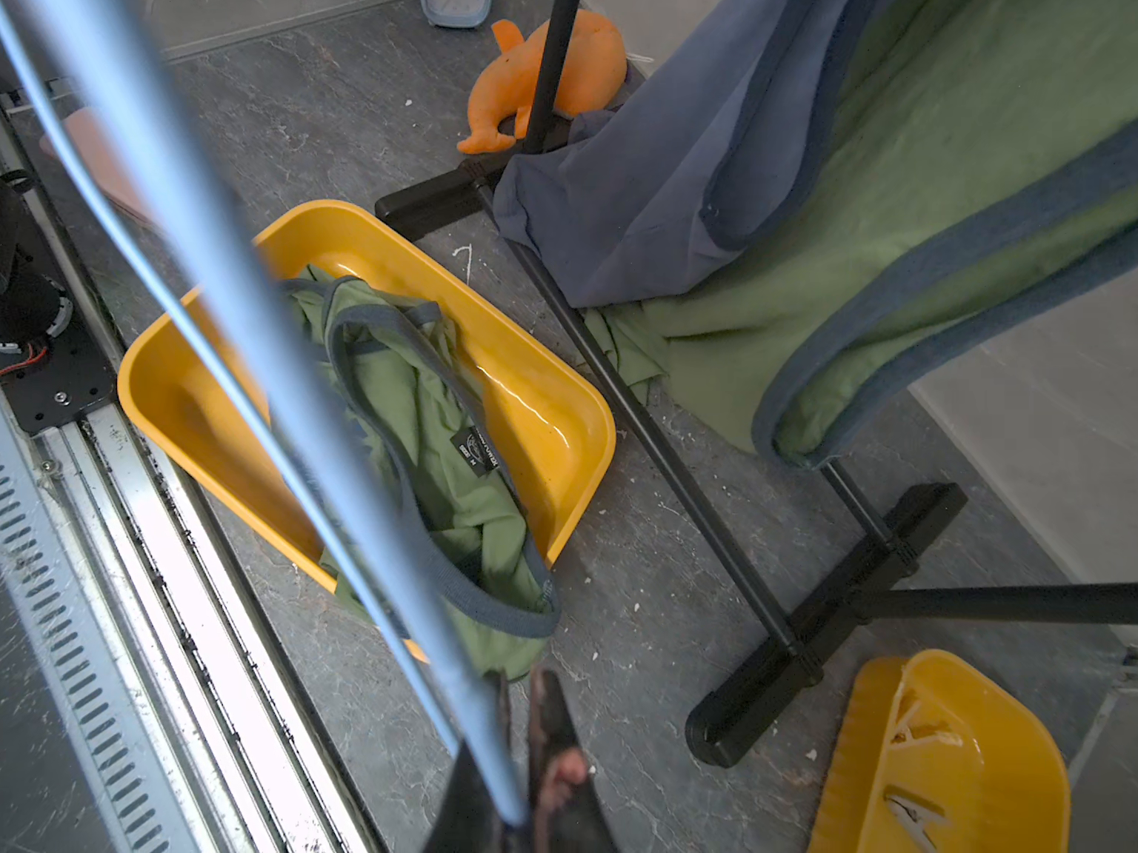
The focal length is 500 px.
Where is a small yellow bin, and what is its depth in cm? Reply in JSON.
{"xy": [942, 746], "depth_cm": 47.2}
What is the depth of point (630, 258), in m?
0.326
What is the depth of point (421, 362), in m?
0.388
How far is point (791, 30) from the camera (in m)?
0.192
